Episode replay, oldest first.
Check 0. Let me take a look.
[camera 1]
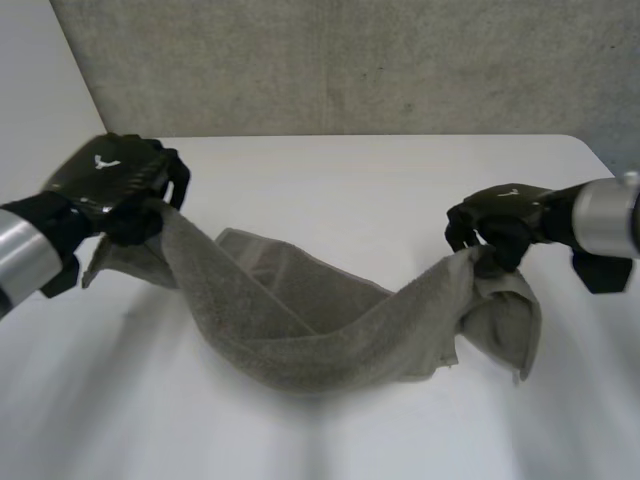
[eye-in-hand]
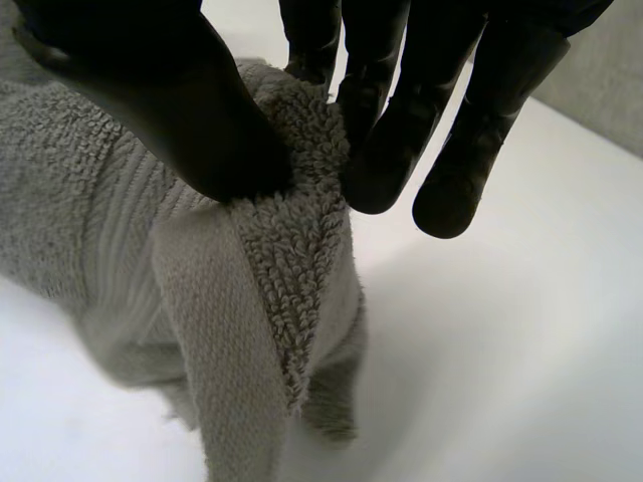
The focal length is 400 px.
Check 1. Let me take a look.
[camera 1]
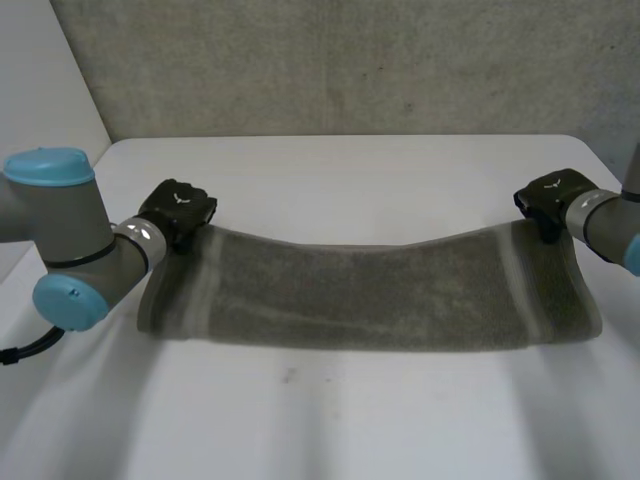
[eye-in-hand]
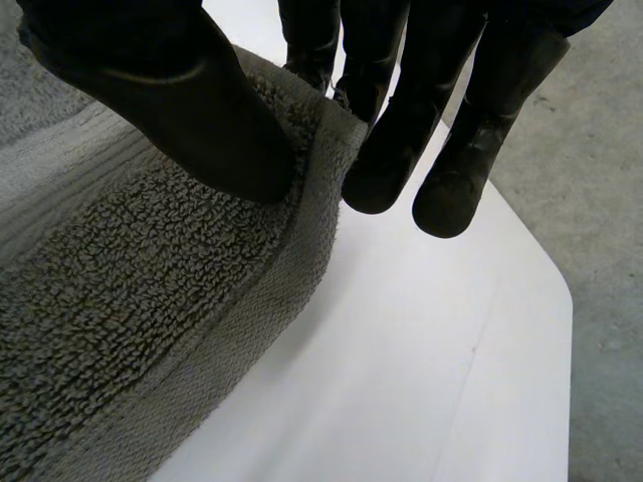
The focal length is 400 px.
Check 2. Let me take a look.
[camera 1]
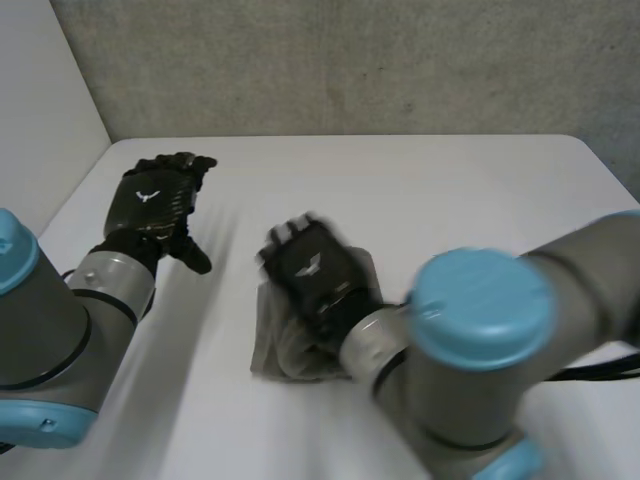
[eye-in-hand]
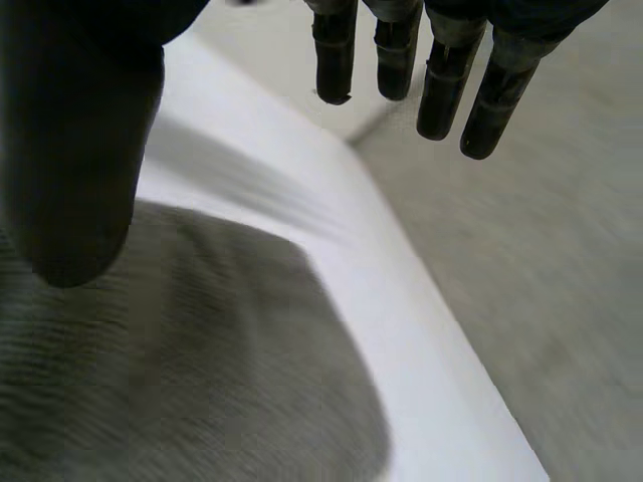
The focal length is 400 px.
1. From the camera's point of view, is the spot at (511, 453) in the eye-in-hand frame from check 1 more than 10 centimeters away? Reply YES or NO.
YES
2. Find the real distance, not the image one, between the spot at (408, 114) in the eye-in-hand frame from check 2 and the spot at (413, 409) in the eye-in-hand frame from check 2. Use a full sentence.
The distance of the spot at (408, 114) in the eye-in-hand frame from check 2 from the spot at (413, 409) in the eye-in-hand frame from check 2 is about 66.0 centimeters.
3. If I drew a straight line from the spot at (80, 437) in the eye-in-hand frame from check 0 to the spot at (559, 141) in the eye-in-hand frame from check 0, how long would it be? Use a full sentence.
Between the spot at (80, 437) in the eye-in-hand frame from check 0 and the spot at (559, 141) in the eye-in-hand frame from check 0, the distance is 60.8 centimeters.
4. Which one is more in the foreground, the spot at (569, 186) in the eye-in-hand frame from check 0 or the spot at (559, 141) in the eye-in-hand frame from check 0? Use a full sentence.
From the camera's viewpoint, the closer of the spot at (569, 186) in the eye-in-hand frame from check 0 and the spot at (559, 141) in the eye-in-hand frame from check 0 is the spot at (569, 186) in the eye-in-hand frame from check 0.
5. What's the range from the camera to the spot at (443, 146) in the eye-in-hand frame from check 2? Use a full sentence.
The estimated depth of the spot at (443, 146) in the eye-in-hand frame from check 2 from the camera is 79.7 centimeters.
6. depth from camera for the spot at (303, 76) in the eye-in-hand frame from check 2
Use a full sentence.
Looking through the camera, the spot at (303, 76) in the eye-in-hand frame from check 2 is about 76.0 centimeters away.
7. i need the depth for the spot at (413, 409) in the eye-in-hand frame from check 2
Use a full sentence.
The z-distance from the camera to the spot at (413, 409) in the eye-in-hand frame from check 2 is 39.0 centimeters.
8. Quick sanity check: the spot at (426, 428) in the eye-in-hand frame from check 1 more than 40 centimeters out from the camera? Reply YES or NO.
NO
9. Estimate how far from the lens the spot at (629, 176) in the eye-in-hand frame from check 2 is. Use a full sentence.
Seen from the camera, the spot at (629, 176) in the eye-in-hand frame from check 2 lies at a depth of 59.1 centimeters.
